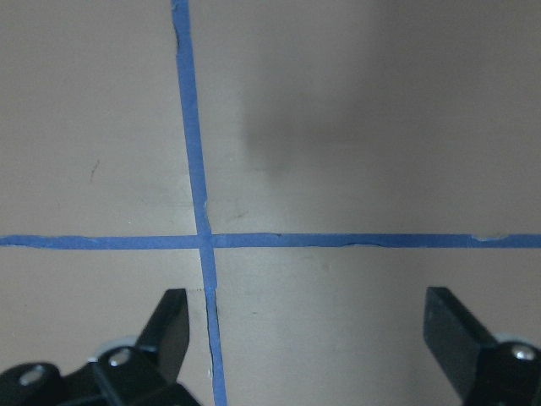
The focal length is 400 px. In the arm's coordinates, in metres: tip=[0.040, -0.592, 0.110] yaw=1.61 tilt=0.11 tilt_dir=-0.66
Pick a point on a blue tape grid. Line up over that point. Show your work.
Blue tape grid: at (205, 241)
Where the gripper would land: (310, 213)
Offset right in the image ≈ -0.071 m
Offset up in the image ≈ -0.020 m
Image right, in the arm's axes = (cos(yaw), sin(yaw)) = (cos(1.61), sin(1.61)) = (-0.039, 0.999)
Image up, in the arm's axes = (-sin(yaw), cos(yaw)) = (-0.999, -0.039)
Move = offset right × image right + offset up × image up = -0.071 × (-0.039, 0.999) + (-0.020) × (-0.999, -0.039) = (0.023, -0.070) m
Goal = tip + move = (0.040, -0.592) + (0.023, -0.070) = (0.063, -0.662) m
Distance to move = √(0.023² + (-0.070)²) = 0.074 m
Lined up before moving (within 0.02 m)? 0.074 ≥ 0.02, so no
